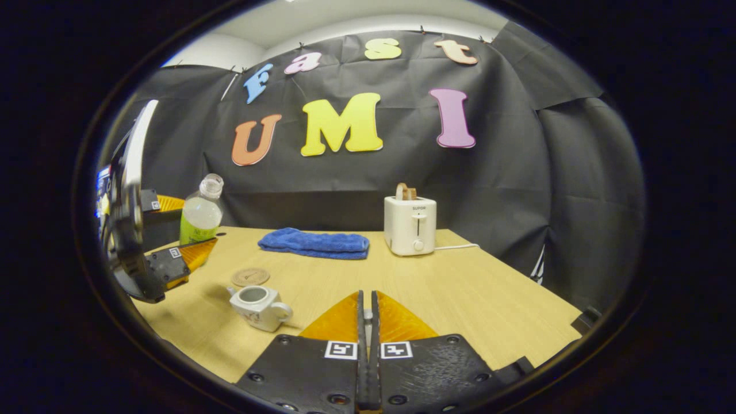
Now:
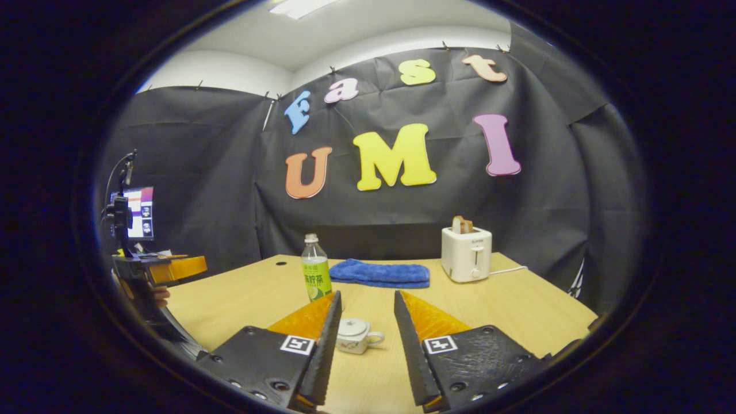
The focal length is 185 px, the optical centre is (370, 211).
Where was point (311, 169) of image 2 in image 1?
[258, 136]
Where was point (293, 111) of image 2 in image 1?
[252, 82]
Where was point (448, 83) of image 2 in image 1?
[412, 60]
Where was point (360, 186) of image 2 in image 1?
[303, 152]
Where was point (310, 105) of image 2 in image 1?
[269, 76]
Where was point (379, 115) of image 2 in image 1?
[333, 84]
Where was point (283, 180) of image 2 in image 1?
[230, 148]
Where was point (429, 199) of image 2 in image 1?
[373, 166]
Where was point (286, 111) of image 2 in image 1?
[246, 83]
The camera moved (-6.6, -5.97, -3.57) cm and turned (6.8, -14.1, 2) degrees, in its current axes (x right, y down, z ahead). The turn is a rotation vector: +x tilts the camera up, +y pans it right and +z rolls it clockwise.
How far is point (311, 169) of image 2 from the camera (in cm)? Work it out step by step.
Same point in image 1: (258, 136)
Lens distortion: too large to triangulate
Depth ≈ 100.4 cm
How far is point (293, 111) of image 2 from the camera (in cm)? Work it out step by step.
Same point in image 1: (252, 82)
Lens distortion: too large to triangulate
Depth ≈ 117.8 cm
